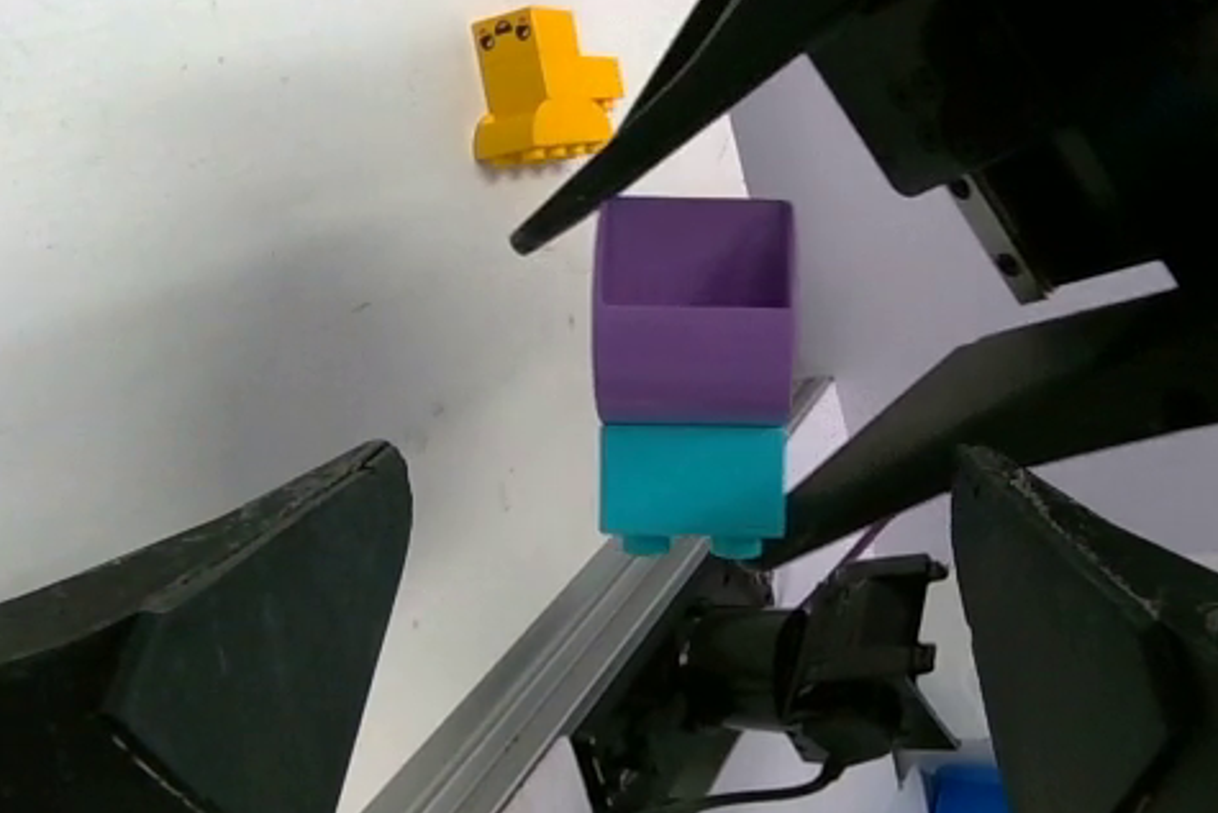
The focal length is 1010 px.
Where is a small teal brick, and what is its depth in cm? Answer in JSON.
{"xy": [670, 478], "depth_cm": 17.2}
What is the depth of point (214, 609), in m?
0.09
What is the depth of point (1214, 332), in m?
0.15
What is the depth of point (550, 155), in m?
0.43
